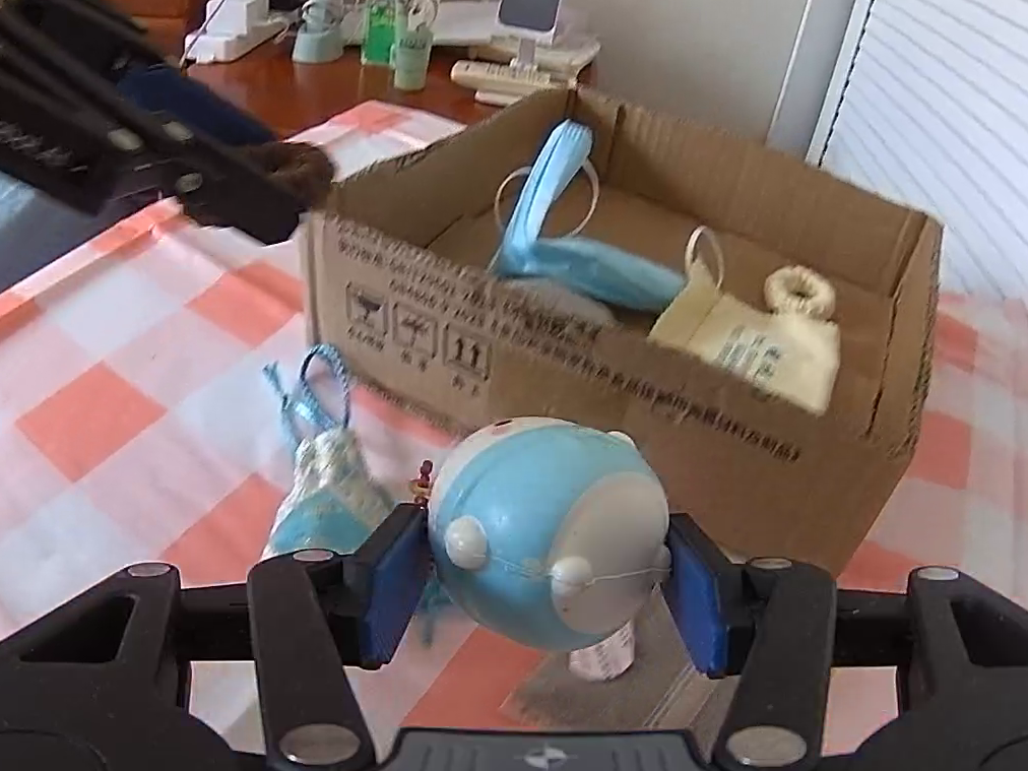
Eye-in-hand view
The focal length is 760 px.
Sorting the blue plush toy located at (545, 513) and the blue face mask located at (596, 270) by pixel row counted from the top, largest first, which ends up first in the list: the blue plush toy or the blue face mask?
the blue plush toy
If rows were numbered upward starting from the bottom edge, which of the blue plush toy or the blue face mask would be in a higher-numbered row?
the blue face mask
